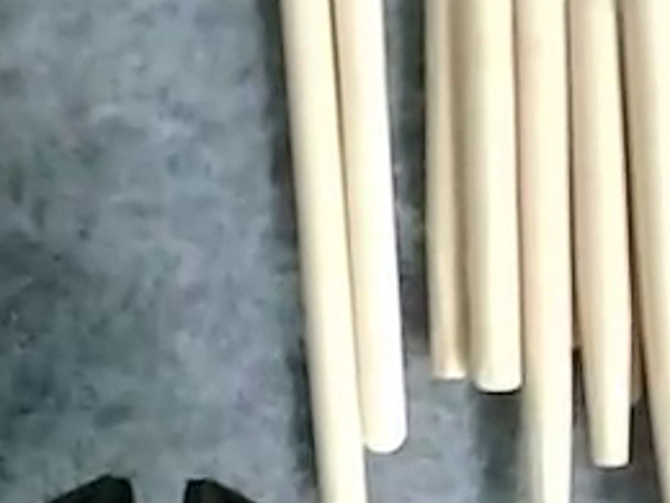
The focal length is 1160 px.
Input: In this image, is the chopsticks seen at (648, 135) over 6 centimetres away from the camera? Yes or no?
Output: yes
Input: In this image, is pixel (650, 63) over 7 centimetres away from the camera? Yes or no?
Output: yes
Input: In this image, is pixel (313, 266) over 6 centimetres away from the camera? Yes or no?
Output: yes
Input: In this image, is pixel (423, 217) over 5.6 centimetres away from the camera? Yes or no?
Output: yes
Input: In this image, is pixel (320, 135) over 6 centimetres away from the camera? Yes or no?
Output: yes
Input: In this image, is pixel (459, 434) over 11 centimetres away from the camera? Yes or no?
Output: yes
